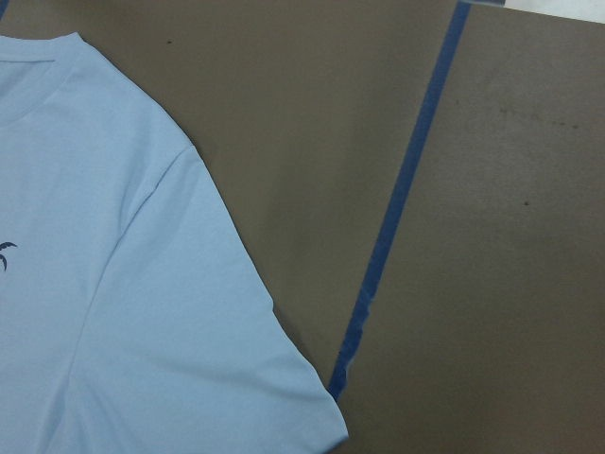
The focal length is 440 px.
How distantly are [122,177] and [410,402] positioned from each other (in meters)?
0.26

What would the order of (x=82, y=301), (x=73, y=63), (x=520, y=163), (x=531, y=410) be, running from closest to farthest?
(x=531, y=410), (x=520, y=163), (x=82, y=301), (x=73, y=63)

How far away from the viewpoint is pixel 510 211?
10.83 inches

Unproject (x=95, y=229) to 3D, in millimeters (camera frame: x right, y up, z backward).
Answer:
(-155, -3, -325)

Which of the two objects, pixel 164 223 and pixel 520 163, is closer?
pixel 520 163

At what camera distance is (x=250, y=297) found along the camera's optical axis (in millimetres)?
292

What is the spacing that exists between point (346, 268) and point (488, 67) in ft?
0.56

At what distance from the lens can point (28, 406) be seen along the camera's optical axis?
0.29 meters

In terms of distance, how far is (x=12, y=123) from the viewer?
1.207 ft

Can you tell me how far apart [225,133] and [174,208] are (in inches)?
2.65

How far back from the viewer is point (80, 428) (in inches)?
11.41

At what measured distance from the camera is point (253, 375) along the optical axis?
0.28m

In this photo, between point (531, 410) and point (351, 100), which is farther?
point (351, 100)

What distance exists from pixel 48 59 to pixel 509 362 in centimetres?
42.6

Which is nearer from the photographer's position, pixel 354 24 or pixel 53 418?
pixel 53 418

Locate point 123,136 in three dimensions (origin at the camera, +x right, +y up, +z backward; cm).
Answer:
(-14.1, 7.0, -34.2)

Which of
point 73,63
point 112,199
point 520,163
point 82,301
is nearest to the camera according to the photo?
point 520,163

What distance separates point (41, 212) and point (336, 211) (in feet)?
0.75

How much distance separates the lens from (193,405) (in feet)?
0.92

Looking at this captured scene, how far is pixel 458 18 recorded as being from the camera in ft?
1.03

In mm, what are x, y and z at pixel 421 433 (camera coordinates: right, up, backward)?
(68, -121, -253)

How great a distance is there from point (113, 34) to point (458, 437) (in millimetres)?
398

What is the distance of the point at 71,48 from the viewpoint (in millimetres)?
376
